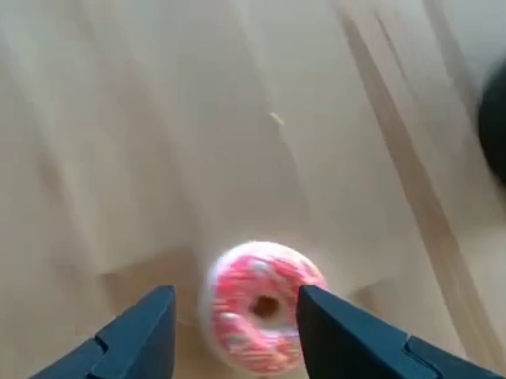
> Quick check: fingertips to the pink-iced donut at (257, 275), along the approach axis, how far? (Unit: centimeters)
3.6 centimetres
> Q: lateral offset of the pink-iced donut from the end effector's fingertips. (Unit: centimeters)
0.9 centimetres right
